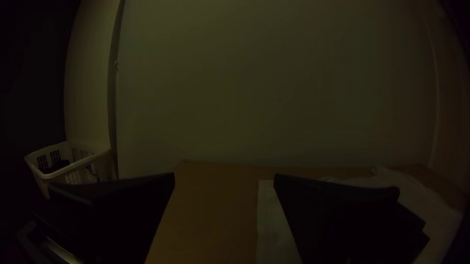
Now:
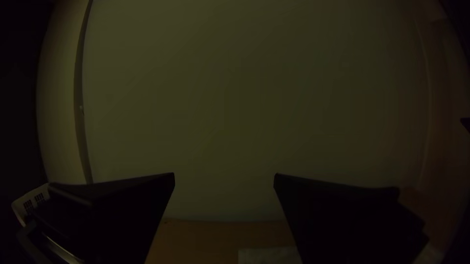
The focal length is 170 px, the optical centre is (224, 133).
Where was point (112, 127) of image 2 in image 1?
[147, 73]
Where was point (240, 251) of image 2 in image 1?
[259, 182]
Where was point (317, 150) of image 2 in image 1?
[330, 99]
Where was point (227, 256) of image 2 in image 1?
[246, 185]
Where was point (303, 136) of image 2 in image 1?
[318, 84]
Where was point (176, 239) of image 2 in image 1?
[195, 172]
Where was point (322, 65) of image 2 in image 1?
[332, 30]
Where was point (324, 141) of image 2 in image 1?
[336, 92]
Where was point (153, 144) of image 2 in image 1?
[185, 85]
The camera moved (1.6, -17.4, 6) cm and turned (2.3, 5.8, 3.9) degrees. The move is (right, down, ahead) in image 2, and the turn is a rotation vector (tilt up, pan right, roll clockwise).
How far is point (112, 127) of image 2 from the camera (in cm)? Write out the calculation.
Same point in image 1: (147, 73)
Lens distortion: too large to triangulate
Depth ≈ 51.4 cm
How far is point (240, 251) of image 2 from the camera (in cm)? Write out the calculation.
Same point in image 1: (259, 182)
Lens distortion: too large to triangulate
Depth ≈ 37.5 cm
